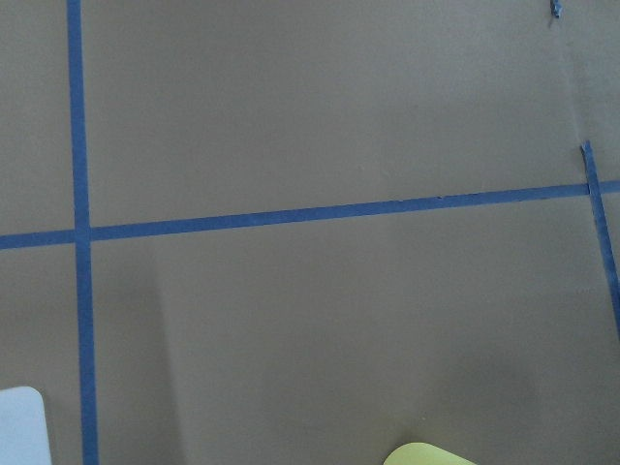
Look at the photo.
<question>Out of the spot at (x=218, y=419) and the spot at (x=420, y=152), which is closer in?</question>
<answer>the spot at (x=218, y=419)</answer>
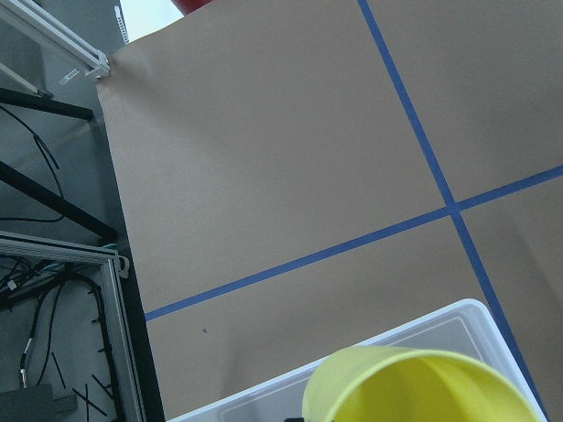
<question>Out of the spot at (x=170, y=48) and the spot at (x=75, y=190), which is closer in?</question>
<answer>the spot at (x=170, y=48)</answer>
